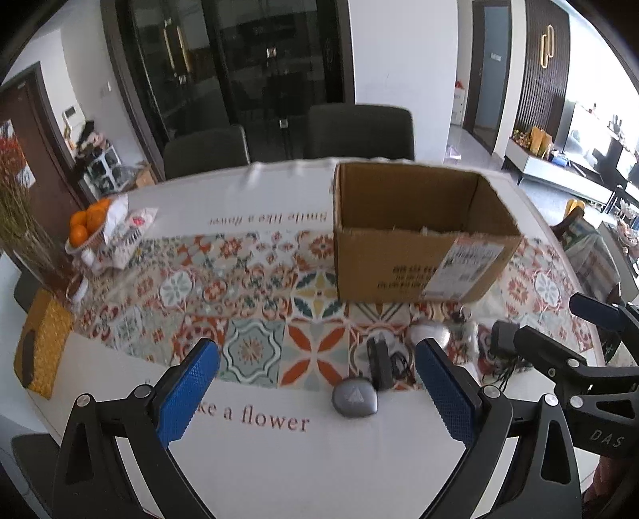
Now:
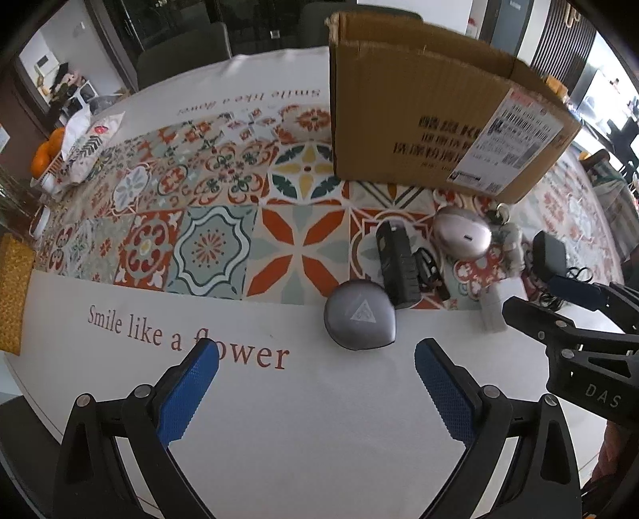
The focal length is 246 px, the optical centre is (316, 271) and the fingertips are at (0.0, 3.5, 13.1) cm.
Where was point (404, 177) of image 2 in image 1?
[387, 299]
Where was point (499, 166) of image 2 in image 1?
[457, 283]
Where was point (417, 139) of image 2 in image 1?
[392, 279]
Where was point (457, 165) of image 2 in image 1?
[424, 288]
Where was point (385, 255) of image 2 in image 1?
[371, 358]
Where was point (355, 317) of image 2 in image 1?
[351, 398]
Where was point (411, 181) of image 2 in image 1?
[393, 300]
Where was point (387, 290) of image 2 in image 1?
[372, 381]
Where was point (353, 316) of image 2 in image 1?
[350, 398]
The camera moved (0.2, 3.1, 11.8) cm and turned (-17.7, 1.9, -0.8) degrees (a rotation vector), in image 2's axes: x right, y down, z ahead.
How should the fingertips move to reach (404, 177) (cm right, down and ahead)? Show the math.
Match in image 1: (387, 299)
Lens distortion: too large to triangulate
Depth: about 22.7 cm
Right of the camera: about 8.9 cm
Down from the camera: about -9.6 cm
Offset = (right, down, depth) - fingertips = (8.9, -9.6, 22.7) - (0.0, 3.5, 13.1) = (8.9, -13.1, 9.6) cm
Would the fingertips close on that exact spot? no
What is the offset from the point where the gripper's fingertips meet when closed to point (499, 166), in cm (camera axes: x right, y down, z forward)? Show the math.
Match in image 1: (457, 283)
Lens distortion: too large to triangulate
Depth: about 17.6 cm
Right of the camera: about 18.0 cm
Down from the camera: about -10.4 cm
Offset = (right, down, depth) - fingertips = (18.0, -10.4, 17.6) - (0.0, 3.5, 13.1) = (18.0, -13.9, 4.5) cm
Would the fingertips close on that exact spot? no
